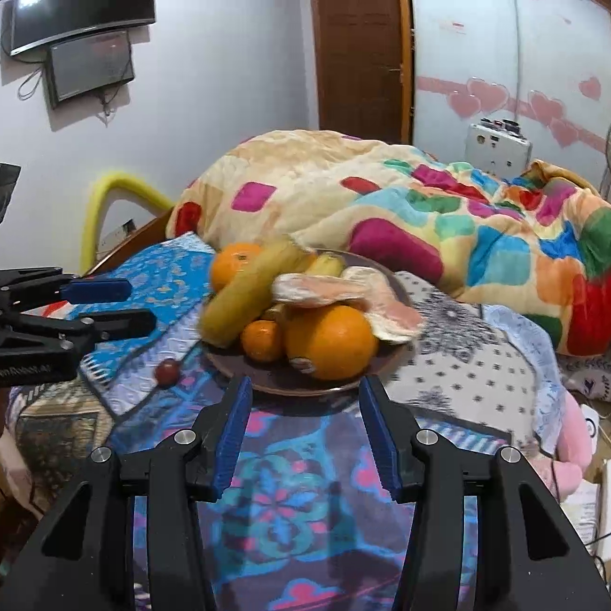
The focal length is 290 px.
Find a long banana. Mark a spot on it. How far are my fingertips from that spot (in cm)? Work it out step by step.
Where the fingertips would meet: pixel (305, 391), depth ~ 12.9 cm
Long banana: pixel (248, 291), depth ~ 21.3 cm
Forward = object depth - fingertip depth = 21.3 - 12.9 = 8.4 cm
Right of the fingertips ~ -4.2 cm
Down from the fingertips ~ -5.1 cm
Straight-line distance = sqrt(forward**2 + right**2 + down**2) = sqrt(8.4**2 + (-4.2)**2 + (-5.1)**2) = 10.7 cm
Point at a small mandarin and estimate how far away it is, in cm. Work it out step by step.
Pixel: (262, 341)
Edges: (261, 320), (261, 363)
Size in the image = 363 - 320 = 43 px
Actual size ~ 3.2 cm
Distance from the camera = focal length * actual size / size in the image = 290 * 3.2 / 43 = 21.6 cm
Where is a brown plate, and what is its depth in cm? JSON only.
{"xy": [265, 383], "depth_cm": 20.0}
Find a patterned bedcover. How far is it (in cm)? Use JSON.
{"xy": [293, 488], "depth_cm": 15.9}
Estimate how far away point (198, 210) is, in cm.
67.3
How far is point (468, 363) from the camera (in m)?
0.216
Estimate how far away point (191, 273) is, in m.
0.345
